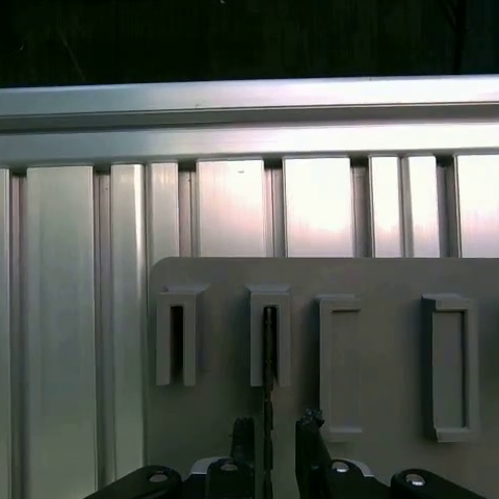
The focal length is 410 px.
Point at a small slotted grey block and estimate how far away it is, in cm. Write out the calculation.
Pixel: (450, 390)
Edge pixels: (448, 294), (452, 441)
Apparent size = √((452 - 448)² + (441 - 294)²) = 147 px
Physical size ≈ 6.0 cm
Depth = focal length × physical size / apparent size = 410 × 6.0 / 147 = 16.7 cm
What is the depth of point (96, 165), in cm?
19.1
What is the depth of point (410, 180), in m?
0.188
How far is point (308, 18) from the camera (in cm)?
100.3
